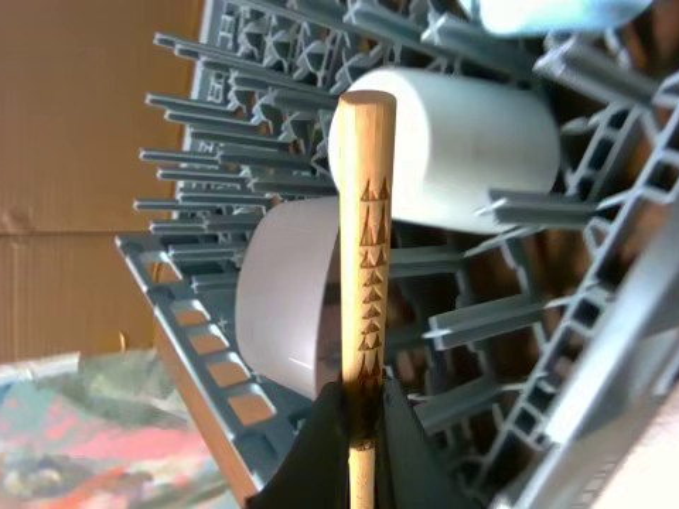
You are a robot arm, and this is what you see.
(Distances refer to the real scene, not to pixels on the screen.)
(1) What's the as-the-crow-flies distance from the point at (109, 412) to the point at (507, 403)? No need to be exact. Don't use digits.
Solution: Seventy-six centimetres.
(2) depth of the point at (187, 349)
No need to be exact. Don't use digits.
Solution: Thirty-seven centimetres.
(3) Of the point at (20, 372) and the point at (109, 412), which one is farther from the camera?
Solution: The point at (109, 412).
